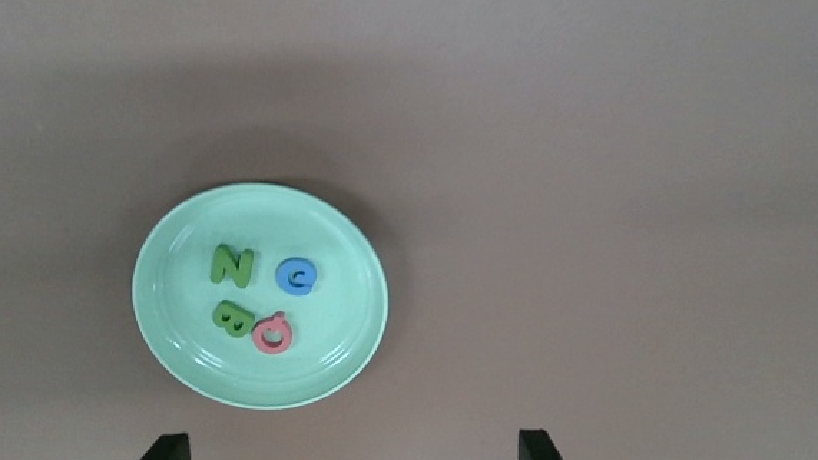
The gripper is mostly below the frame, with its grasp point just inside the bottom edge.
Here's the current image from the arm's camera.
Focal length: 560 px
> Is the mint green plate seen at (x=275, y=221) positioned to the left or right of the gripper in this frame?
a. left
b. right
a
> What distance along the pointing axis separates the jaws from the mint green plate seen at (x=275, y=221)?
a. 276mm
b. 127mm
a
